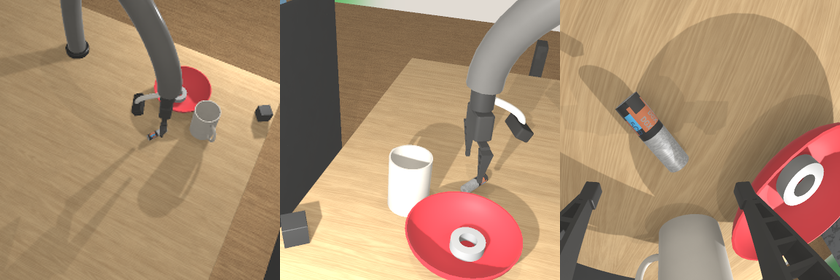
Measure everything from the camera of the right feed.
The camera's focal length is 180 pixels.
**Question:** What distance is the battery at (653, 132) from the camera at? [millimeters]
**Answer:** Approximately 129 millimeters.

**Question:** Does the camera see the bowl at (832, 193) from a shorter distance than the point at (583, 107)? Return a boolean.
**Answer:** false

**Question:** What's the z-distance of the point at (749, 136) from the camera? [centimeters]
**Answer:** Its depth is about 16.9 centimeters.

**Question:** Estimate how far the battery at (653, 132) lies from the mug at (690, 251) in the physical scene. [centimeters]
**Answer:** Around 12.2 centimeters.

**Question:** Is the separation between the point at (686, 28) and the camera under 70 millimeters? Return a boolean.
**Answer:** false

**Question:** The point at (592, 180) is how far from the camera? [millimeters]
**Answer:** Maybe 160 millimeters.

